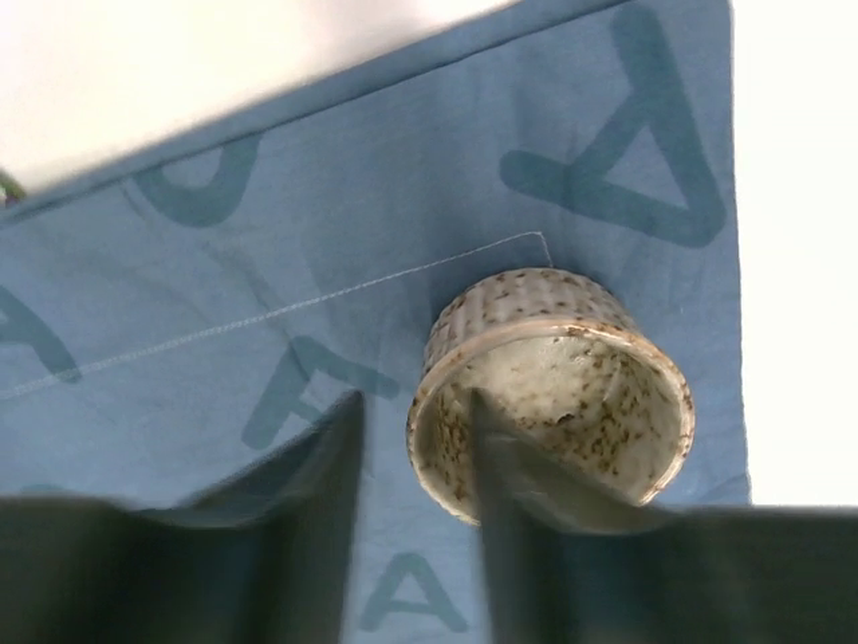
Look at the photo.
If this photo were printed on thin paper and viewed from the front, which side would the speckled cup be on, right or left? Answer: Right
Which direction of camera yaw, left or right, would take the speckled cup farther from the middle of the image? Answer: Left
